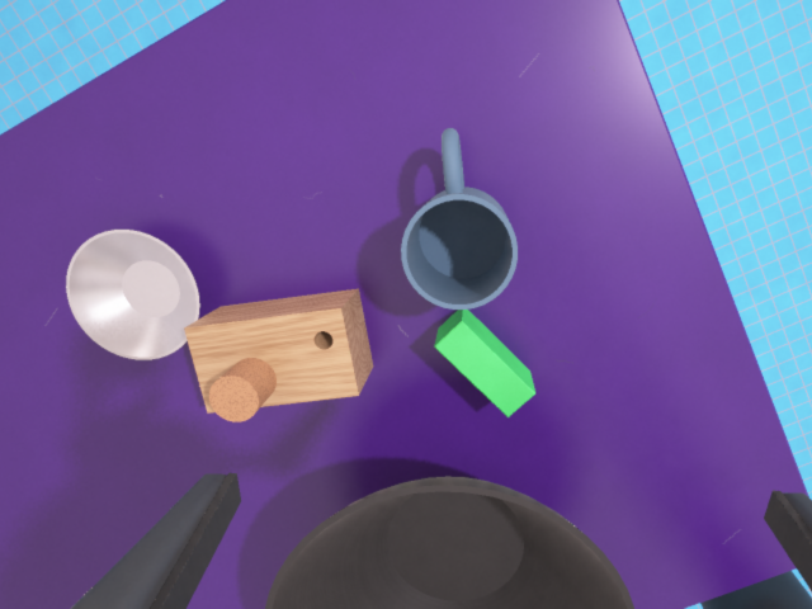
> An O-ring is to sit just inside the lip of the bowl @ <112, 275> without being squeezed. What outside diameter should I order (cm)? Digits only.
8.8
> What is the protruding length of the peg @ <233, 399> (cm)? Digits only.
3.1
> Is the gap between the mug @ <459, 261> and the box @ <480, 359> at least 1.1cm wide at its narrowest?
Yes.
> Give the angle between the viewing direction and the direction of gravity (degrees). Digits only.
17
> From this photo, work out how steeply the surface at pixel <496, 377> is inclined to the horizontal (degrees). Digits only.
0
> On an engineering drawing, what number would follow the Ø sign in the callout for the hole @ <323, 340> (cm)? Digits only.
1.2
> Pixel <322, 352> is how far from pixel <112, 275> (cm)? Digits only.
17.3
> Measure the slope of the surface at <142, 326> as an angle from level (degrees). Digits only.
41
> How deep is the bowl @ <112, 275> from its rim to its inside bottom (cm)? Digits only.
2.2
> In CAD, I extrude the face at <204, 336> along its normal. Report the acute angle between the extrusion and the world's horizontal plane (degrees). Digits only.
90
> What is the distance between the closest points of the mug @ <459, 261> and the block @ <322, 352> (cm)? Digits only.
5.1
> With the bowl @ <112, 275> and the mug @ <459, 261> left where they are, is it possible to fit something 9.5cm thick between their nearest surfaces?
Yes.
